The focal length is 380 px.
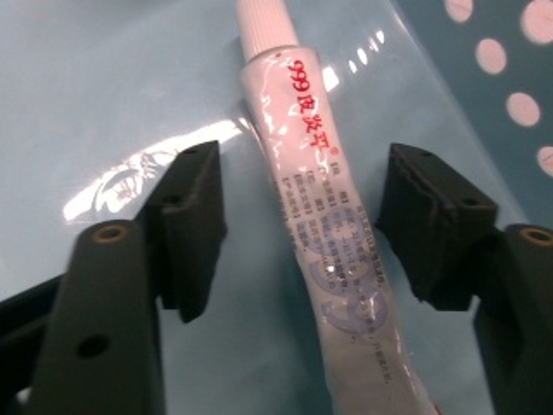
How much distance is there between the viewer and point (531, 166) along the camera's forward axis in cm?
9.6

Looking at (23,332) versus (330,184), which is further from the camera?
(330,184)

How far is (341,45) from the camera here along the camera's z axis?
109mm

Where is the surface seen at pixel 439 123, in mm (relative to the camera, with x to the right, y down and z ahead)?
(48, -25, 109)

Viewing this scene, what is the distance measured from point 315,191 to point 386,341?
4.0cm

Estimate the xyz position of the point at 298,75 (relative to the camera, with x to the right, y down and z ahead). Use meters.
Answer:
(0.005, -0.031, 0.088)

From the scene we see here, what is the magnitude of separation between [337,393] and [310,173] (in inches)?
2.11

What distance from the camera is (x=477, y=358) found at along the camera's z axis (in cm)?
10.9

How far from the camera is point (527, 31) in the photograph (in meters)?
0.077

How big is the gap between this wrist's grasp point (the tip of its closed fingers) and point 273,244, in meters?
0.016

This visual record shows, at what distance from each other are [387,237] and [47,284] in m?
0.078

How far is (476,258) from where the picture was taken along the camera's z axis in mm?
77

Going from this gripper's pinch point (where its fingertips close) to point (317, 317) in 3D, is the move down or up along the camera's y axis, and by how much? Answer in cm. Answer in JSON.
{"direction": "down", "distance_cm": 3.1}

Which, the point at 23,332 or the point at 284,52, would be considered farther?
the point at 284,52

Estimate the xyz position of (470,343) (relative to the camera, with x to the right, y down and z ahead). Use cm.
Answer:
(5.7, 4.0, 10.9)

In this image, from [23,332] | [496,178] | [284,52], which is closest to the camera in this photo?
[23,332]

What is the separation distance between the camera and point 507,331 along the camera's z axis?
66mm

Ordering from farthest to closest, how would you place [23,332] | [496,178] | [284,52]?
[496,178] → [284,52] → [23,332]

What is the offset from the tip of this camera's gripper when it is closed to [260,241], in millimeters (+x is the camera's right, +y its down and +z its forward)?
(-10, 14, 0)

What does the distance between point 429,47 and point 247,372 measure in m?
0.106

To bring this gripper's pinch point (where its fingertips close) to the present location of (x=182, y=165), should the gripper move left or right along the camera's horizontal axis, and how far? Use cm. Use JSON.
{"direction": "left", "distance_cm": 2.7}

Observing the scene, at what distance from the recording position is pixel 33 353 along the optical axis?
0.210 ft

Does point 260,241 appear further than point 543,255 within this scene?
Yes

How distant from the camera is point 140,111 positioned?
10.7cm

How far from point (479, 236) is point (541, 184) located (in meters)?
0.037

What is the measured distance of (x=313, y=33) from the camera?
0.357 ft

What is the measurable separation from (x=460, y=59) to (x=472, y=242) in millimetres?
52
